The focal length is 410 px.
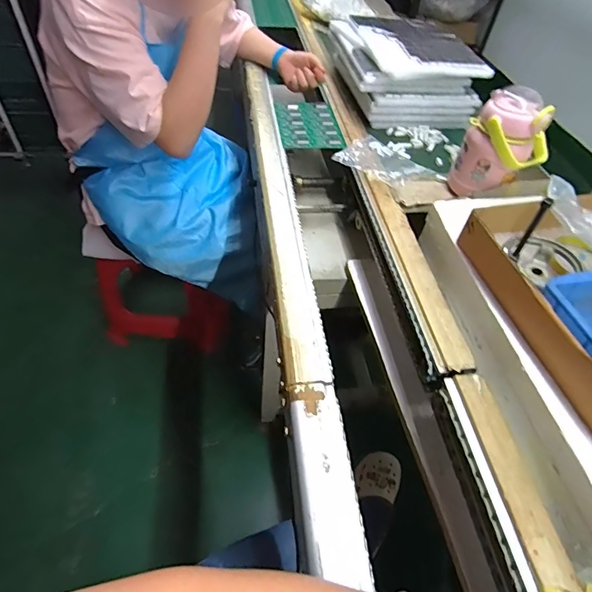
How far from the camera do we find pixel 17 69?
1547 millimetres

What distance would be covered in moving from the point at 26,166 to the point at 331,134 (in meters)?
1.62

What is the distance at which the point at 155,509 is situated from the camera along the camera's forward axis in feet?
3.68

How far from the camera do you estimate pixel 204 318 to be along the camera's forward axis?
1.30 m

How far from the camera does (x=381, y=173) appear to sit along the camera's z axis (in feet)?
2.33

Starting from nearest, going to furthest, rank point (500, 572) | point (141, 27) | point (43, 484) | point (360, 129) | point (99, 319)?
point (500, 572), point (141, 27), point (360, 129), point (43, 484), point (99, 319)

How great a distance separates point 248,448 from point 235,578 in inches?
39.58

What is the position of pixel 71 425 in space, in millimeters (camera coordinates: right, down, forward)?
(-674, 387, 1225)

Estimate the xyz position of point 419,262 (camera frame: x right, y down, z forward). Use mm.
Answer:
(180, -49, 593)

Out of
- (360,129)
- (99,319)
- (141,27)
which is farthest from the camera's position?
(99,319)

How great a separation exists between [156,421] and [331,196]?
0.85 metres

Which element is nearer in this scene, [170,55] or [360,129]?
[170,55]

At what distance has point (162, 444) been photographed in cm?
119.1

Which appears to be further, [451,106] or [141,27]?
[451,106]

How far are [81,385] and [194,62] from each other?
104.5 cm

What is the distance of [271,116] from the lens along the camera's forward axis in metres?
0.85

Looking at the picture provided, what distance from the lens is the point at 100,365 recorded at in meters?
1.29

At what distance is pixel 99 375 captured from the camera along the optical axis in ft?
4.22

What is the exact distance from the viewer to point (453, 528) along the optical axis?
459 mm

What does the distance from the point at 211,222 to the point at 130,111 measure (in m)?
0.27

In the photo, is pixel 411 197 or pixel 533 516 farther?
pixel 411 197

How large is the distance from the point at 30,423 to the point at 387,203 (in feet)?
3.96

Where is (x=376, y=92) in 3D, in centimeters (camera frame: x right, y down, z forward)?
(16.1, -40.7, 80.5)
